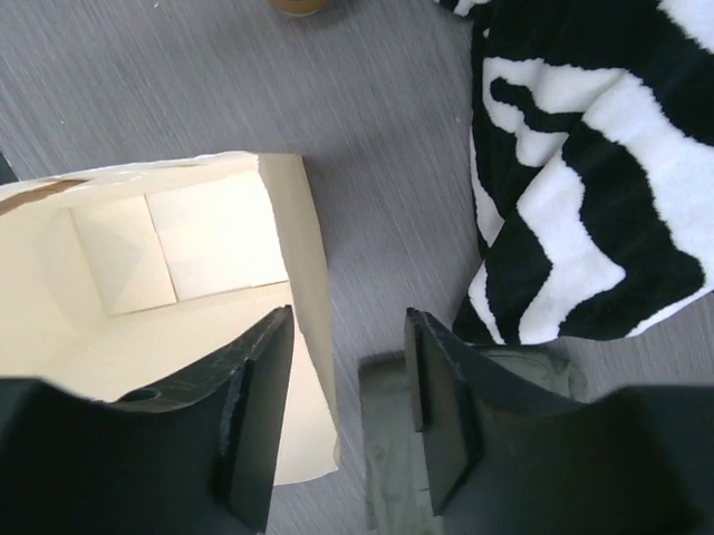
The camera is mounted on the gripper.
Find how much deeper the spot at (249, 279) is than the spot at (640, 264) in this image. -> The spot at (249, 279) sits deeper in the scene than the spot at (640, 264), by 10.5 centimetres.
Find how much deeper the spot at (425, 215) is than the spot at (531, 268) in this image. -> The spot at (425, 215) sits deeper in the scene than the spot at (531, 268), by 7.1 centimetres.
Find how much deeper the spot at (49, 140) is than the spot at (591, 204) in this image. -> The spot at (49, 140) sits deeper in the scene than the spot at (591, 204), by 7.8 centimetres.
Along the viewing direction, how far away is the spot at (569, 106)? -> Seen from the camera, the spot at (569, 106) lies at a depth of 26.7 centimetres.
I'm wondering how far the spot at (249, 279) is from the spot at (425, 215). -> As the crow flies, the spot at (425, 215) to the spot at (249, 279) is 17.4 centimetres.
